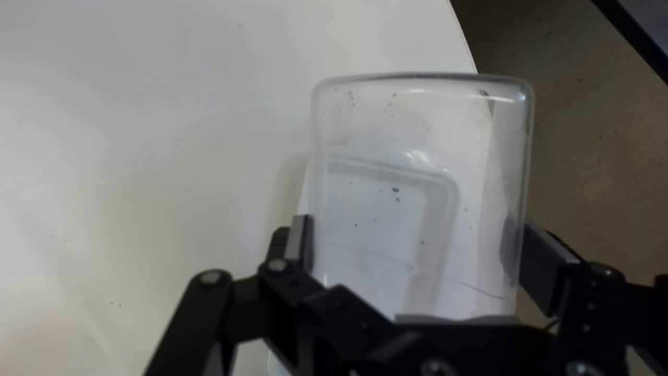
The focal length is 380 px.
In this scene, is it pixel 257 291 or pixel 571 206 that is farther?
pixel 571 206

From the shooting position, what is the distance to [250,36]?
26.4cm

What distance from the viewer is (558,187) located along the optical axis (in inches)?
42.68

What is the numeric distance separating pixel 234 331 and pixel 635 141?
1.291 m

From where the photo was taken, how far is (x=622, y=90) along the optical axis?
104.9 cm

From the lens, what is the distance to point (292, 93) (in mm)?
265

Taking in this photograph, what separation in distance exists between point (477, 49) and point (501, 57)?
0.068 metres

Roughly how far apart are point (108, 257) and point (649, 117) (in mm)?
1306

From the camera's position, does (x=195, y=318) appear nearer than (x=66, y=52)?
Yes

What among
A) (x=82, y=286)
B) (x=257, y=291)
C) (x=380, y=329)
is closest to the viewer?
(x=380, y=329)

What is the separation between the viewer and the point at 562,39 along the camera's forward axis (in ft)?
3.444

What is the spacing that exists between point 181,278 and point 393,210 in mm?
170

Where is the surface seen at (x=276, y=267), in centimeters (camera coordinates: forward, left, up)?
(11.9, 1.8, -2.4)

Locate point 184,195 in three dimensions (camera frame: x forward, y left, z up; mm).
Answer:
(272, 107, -4)

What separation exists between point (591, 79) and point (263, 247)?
1.140 meters

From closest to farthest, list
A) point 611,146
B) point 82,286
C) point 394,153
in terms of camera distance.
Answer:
1. point 394,153
2. point 82,286
3. point 611,146

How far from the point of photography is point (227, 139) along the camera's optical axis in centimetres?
26.8

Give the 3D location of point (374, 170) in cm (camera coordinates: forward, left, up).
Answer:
(19.2, -2.0, 1.0)

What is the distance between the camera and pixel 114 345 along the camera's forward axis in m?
0.280

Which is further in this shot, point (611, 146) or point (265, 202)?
point (611, 146)

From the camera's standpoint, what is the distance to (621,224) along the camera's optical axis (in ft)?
3.548

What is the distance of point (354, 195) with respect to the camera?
0.197 m

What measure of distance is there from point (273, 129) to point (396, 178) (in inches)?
4.39
